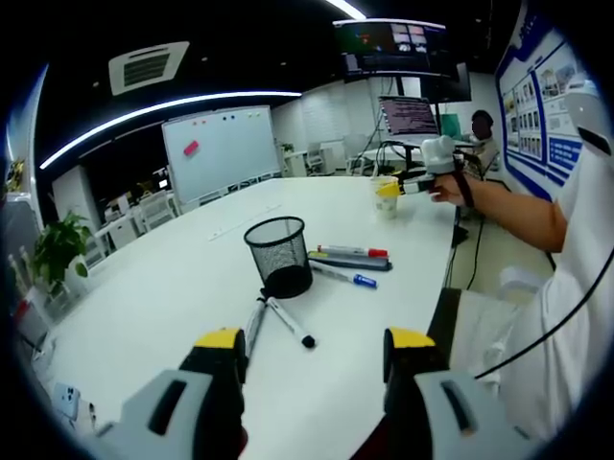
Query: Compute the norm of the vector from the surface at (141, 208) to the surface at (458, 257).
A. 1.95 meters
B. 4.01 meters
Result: B
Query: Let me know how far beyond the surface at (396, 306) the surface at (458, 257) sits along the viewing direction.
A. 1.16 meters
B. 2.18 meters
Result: A
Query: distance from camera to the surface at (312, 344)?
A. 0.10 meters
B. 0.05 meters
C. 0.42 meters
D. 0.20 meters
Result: D
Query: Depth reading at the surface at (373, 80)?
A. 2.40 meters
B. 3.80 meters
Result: B
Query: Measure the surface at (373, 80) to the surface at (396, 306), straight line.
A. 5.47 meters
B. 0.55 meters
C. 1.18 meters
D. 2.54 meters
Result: A
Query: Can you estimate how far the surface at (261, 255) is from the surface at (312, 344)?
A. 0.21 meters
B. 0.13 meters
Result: B
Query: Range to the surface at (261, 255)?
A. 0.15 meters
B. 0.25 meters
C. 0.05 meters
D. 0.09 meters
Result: B
